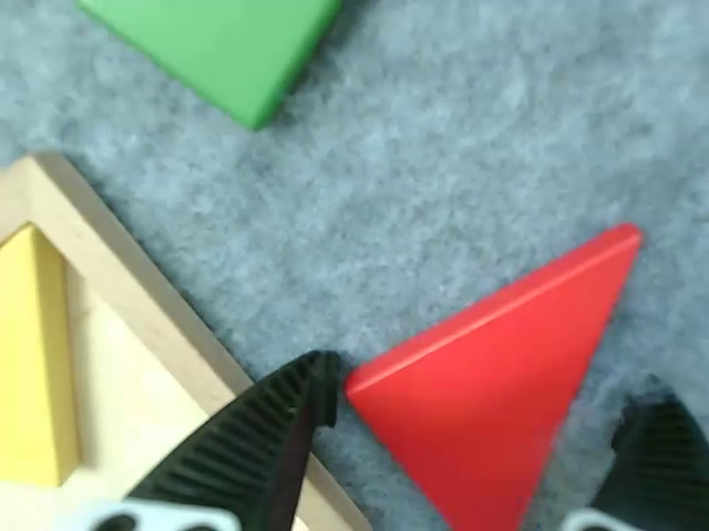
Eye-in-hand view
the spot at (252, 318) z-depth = 5 in.
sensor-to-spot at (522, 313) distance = 4 in.
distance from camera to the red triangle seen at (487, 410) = 4 in.
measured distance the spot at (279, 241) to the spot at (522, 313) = 2 in.
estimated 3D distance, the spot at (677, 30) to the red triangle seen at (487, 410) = 3 in.
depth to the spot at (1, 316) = 4 in.
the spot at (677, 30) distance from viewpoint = 3 in.
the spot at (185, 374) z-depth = 4 in.
